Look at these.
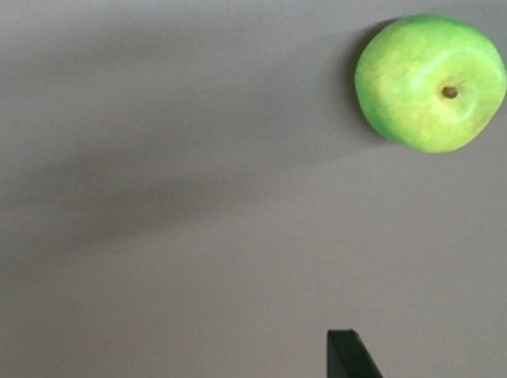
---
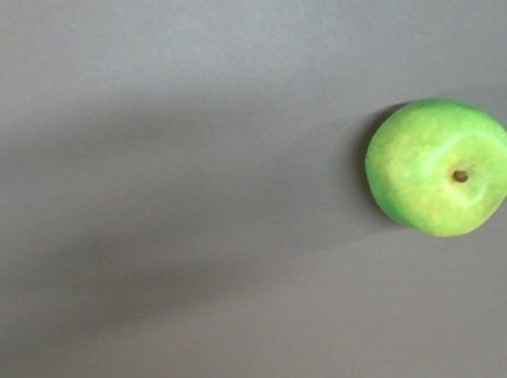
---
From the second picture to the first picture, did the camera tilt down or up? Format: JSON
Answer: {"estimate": "down"}
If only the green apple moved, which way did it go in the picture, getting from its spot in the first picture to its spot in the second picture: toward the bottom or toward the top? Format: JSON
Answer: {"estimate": "toward the bottom"}
